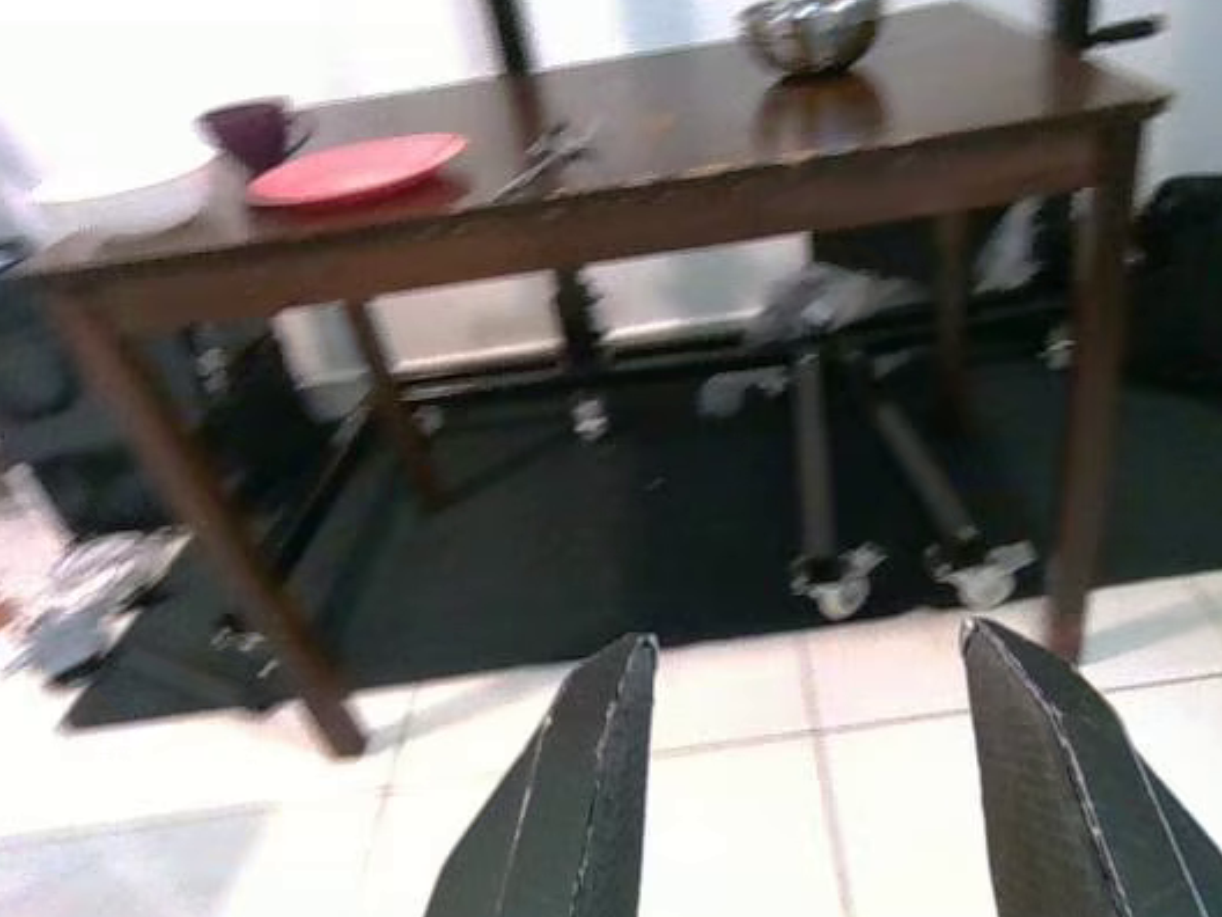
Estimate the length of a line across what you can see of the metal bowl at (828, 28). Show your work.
Actual size ≈ 14.2 cm
Endpoints: (746, 43), (882, 19)
Apparent size = √((882 - 746)² + (43 - 19)²) = 138 px
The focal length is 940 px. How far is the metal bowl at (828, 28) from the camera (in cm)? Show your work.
Distance from the camera = focal length × actual size / apparent size = 940 × 14.2 / 138 = 96.7 cm
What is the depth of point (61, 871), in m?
1.040
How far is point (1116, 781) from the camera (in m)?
0.078
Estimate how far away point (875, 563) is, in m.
1.223
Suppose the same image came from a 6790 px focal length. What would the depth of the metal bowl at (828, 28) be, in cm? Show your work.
Distance from the camera = focal length × actual size / apparent size = 6790 × 14.2 / 138 = 698.7 cm
